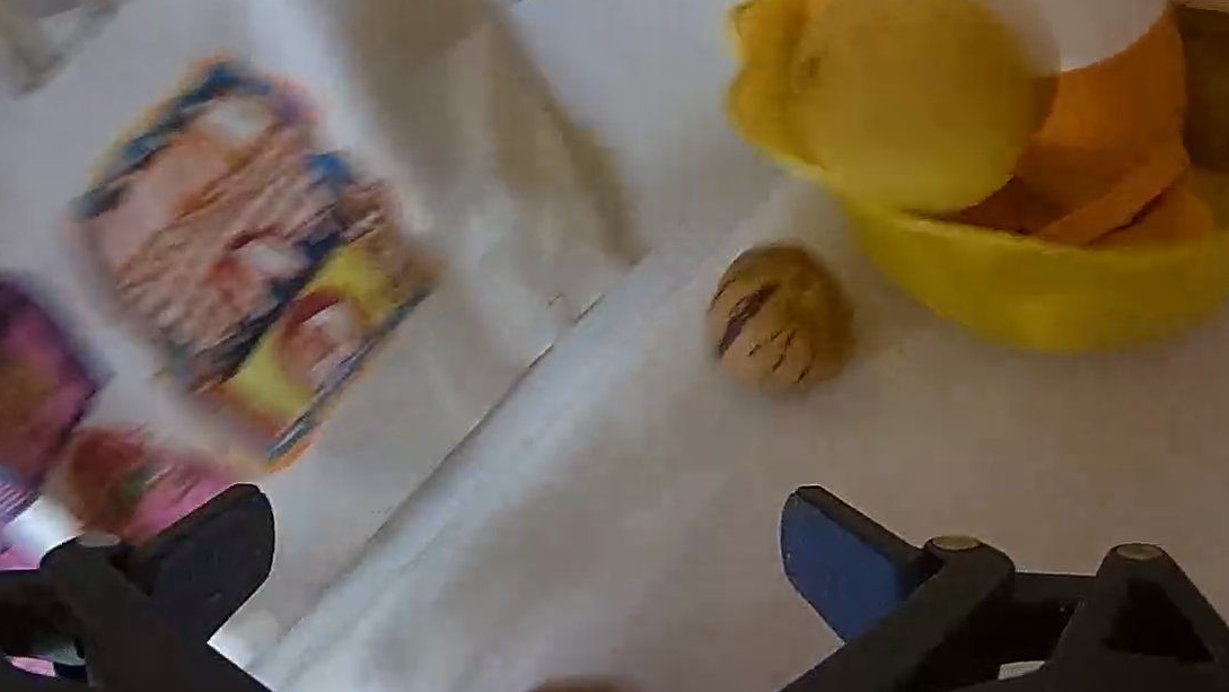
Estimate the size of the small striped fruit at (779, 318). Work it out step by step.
True size: about 4.9 cm
Edge pixels: (779, 244), (779, 392)
Apparent size = 392 - 244 = 148 px
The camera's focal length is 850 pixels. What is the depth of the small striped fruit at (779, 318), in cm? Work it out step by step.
Distance = focal length * true size / apparent size = 850 * 4.9 / 148 = 28.1 cm
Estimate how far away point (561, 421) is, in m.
0.311
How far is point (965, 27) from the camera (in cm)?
15.7
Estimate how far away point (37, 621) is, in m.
0.073
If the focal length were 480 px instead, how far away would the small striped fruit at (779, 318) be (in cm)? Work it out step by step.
Distance = focal length * true size / apparent size = 480 * 4.9 / 148 = 15.9 cm
